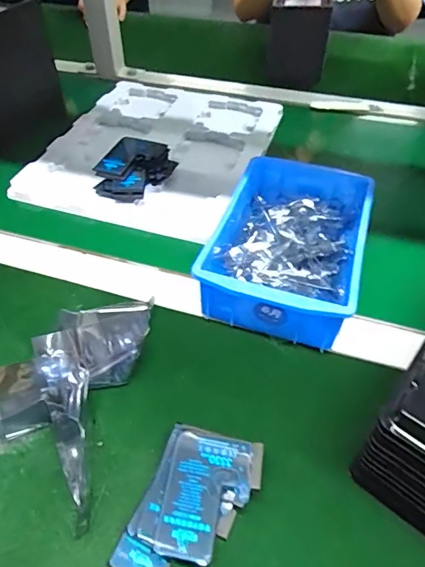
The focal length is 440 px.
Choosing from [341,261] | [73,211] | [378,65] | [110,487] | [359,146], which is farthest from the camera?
[378,65]

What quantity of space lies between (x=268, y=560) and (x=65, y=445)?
16.0 centimetres

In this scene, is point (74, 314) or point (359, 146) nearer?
point (74, 314)

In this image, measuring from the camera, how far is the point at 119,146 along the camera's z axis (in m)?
0.529

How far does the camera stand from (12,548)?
0.936 ft

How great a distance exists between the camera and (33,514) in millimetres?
297

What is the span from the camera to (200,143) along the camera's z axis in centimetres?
61.8

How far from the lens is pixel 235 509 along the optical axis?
29.7 centimetres

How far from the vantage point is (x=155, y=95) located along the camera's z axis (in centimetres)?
70.7

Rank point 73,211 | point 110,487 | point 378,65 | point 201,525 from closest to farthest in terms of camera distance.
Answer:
point 201,525, point 110,487, point 73,211, point 378,65

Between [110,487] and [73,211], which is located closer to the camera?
[110,487]

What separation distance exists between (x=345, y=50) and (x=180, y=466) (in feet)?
2.612

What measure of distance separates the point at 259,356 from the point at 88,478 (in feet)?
0.533

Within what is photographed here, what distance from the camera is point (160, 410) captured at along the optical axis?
0.354 m

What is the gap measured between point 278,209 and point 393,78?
59.8 cm

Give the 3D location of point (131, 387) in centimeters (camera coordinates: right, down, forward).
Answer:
(-6.7, 8.5, 36.4)

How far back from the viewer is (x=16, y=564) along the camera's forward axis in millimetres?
280

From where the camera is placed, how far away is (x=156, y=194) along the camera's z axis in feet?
1.771

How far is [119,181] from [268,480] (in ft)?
1.133

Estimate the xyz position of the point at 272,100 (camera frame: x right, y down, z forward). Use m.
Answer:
(0.096, -0.293, 0.691)

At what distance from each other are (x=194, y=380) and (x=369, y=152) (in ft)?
1.738

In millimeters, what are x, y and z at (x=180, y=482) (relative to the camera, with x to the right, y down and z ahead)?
(-21, 129, 293)
